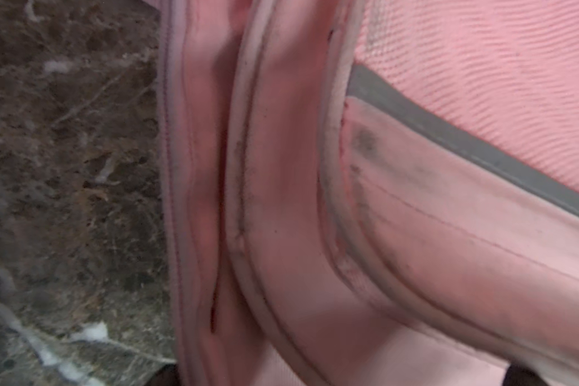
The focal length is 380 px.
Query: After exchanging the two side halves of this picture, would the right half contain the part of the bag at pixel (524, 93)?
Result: no
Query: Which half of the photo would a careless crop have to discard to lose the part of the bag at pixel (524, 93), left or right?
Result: right
